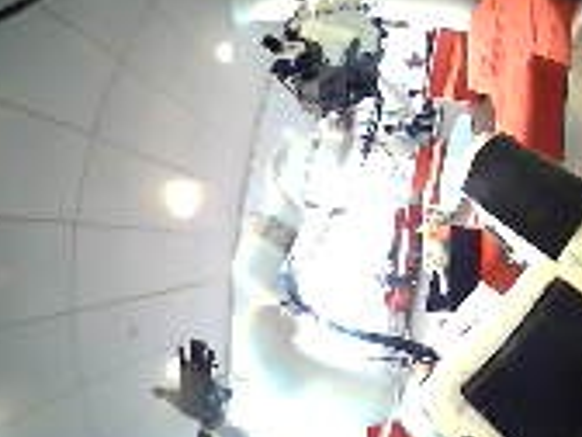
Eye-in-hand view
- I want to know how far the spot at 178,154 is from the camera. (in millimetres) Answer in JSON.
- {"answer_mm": 2338}
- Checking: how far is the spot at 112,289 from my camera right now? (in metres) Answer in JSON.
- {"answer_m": 1.767}
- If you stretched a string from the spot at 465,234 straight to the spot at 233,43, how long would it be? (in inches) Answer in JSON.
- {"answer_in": 121.1}
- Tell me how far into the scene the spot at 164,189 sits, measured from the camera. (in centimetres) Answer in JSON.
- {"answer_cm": 223.7}
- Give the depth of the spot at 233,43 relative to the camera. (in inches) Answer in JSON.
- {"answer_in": 107.6}
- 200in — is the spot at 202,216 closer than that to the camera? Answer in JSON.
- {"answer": true}
